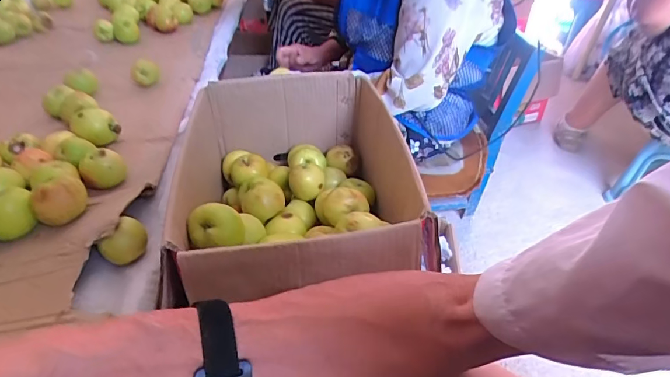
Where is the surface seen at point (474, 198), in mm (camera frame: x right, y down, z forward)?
(379, 28, 1176)

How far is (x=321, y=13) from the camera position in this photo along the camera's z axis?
4.442 feet

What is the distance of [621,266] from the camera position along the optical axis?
229mm

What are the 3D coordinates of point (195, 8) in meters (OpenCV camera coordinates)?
(-0.447, -0.578, 1.392)

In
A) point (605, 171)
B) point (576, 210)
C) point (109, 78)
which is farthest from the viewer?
point (605, 171)

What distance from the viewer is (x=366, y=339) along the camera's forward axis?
29.9cm

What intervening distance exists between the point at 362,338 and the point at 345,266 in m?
0.15

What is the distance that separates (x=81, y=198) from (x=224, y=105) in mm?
287

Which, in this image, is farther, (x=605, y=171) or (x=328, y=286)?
(x=605, y=171)

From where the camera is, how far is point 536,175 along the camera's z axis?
1.42 metres

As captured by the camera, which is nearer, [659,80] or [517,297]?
[517,297]

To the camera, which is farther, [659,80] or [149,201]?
[659,80]

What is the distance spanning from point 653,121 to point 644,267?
102.9cm

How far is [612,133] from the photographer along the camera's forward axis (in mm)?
1463

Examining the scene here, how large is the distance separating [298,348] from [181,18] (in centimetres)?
122.5

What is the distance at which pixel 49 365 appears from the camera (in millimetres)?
226

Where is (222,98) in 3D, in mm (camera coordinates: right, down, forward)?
(-195, -155, 748)

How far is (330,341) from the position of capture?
29.3 centimetres

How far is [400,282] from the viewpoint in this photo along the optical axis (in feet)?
1.09

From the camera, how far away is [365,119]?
756mm

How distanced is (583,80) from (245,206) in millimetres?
2031

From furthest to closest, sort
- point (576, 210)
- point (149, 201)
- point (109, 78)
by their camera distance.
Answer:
point (576, 210) > point (109, 78) > point (149, 201)

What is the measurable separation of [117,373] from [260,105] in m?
0.59
